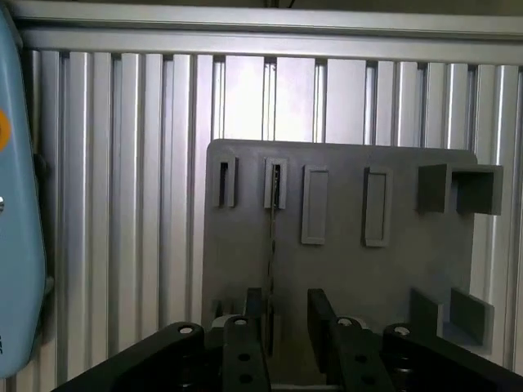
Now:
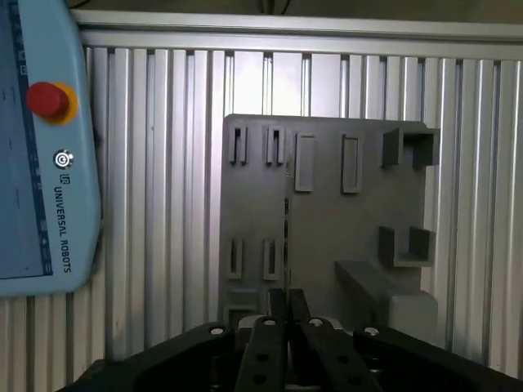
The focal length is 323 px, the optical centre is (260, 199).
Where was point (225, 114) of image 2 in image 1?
[213, 137]
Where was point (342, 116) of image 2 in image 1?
[367, 141]
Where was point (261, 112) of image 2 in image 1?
[260, 134]
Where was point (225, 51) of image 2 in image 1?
[214, 55]
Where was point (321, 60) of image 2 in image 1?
[340, 68]
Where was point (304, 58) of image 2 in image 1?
[317, 64]
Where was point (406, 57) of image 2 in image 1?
[452, 64]
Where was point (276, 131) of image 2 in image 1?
[276, 165]
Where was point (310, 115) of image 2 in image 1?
[323, 140]
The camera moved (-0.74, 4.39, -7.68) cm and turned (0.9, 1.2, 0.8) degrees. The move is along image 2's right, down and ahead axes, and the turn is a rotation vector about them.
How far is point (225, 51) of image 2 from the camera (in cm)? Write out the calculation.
Same point in image 1: (214, 55)
Lens distortion: small
Without the rotation = (214, 55) rotated by (-0.9, -1.2, -0.8) degrees = (205, 61)
Shift in x = 205 − 225 = -20 px
Pixels from centre = 205 − 260 = -55 px
Depth = (focal length × move right − pixels from centre × move ahead) / shift = (323 × (-0.74) − (-55) × (-7.68)) / (-20) = (-239.02 − 422.4) / (-20) = -661.42 / (-20) = 33.1 cm
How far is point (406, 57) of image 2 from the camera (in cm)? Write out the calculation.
Same point in image 1: (452, 64)
Lens distortion: small
Without the rotation = (452, 64) rotated by (-0.9, -1.2, -0.8) degrees = (440, 69)
Shift in x = 440 − 406 = 34 px
Pixels from centre = 440 − 260 = 180 px
Depth = (focal length × move right − pixels from centre × move ahead) / shift = (323 × (-0.74) − 180 × (-7.68)) / 34 = (-239.02 − (-1382.4)) / 34 = 1143.38 / 34 = 33.6 cm
